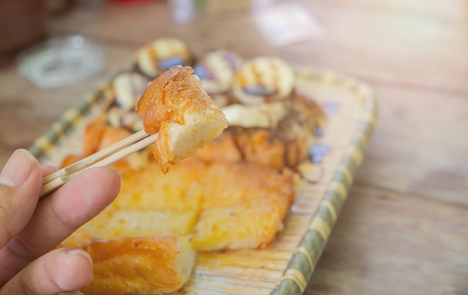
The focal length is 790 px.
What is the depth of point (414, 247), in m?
0.411
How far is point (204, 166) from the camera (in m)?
0.421
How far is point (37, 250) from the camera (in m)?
0.340
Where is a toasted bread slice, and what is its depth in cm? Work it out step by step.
Pixel: (179, 116)
Edges: (173, 66), (184, 157)
Span in the image = sqrt((184 - 173)^2 + (157 - 66)^2) = 92 px
Physical span ≈ 3.8 cm
Distance from the camera = focal length * physical span / span in the image = 790 * 3.8 / 92 = 32.6 cm
